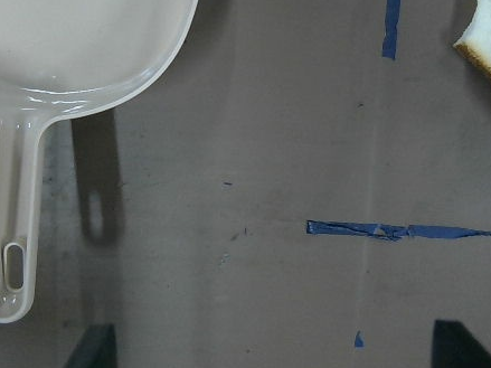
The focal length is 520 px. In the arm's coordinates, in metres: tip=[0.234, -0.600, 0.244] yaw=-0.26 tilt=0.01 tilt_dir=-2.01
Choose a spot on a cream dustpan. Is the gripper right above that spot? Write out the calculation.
Cream dustpan: at (35, 1)
Going straight down, the gripper lands at: (249, 188)
Error right in the picture ~ -0.156 m
Error up in the picture ~ 0.145 m
Picture right, in the arm's axes = (cos(yaw), sin(yaw)) = (cos(-0.26), sin(-0.26)) = (0.966, -0.257)
Picture up, in the arm's axes = (-sin(yaw), cos(yaw)) = (0.257, 0.966)
Move = error right * picture right + error up * picture up = -0.156 * (0.966, -0.257) + 0.145 * (0.257, 0.966) = (-0.113, 0.180) m
New position = tip + move = (0.234, -0.600) + (-0.113, 0.180) = (0.121, -0.420) m
Distance to move = sqrt((-0.113)**2 + 0.180**2) = 0.213 m
Lined up (within 0.02 m)? 0.213 >= 0.02, so no
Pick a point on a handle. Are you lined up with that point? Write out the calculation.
Handle: at (12, 217)
Going straight down, the gripper lands at: (249, 188)
Error right in the picture ~ -0.153 m
Error up in the picture ~ -0.002 m
Picture right, in the arm's axes = (cos(yaw), sin(yaw)) = (cos(-0.26), sin(-0.26)) = (0.966, -0.257)
Picture up, in the arm's axes = (-sin(yaw), cos(yaw)) = (0.257, 0.966)
Move = error right * picture right + error up * picture up = -0.153 * (0.966, -0.257) + (-0.002) * (0.257, 0.966) = (-0.148, 0.037) m
New position = tip + move = (0.234, -0.600) + (-0.148, 0.037) = (0.086, -0.563) m
Distance to move = sqrt((-0.148)**2 + 0.037**2) = 0.153 m
Lined up (within 0.02 m)? 0.153 >= 0.02, so no
